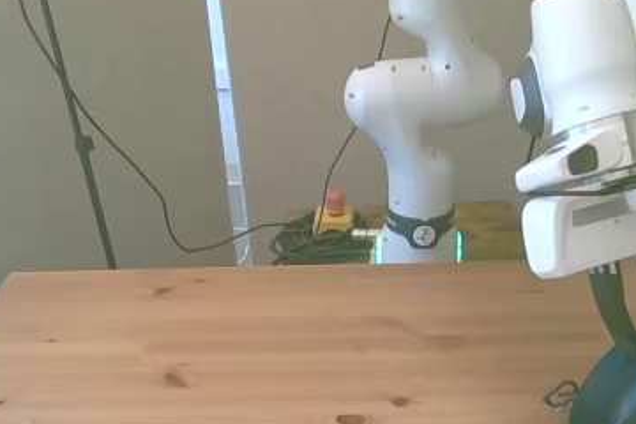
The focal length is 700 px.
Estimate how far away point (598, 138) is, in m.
0.597
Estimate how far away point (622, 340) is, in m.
0.641
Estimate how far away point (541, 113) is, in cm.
67.4
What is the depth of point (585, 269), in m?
0.642
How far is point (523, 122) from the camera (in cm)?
70.6
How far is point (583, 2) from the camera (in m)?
0.595
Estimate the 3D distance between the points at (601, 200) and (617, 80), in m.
0.102
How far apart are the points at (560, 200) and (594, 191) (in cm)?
3.8
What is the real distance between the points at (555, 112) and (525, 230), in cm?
11.4
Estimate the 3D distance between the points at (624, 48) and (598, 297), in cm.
21.7
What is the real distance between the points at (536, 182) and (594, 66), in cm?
10.8
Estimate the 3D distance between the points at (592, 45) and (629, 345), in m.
0.266
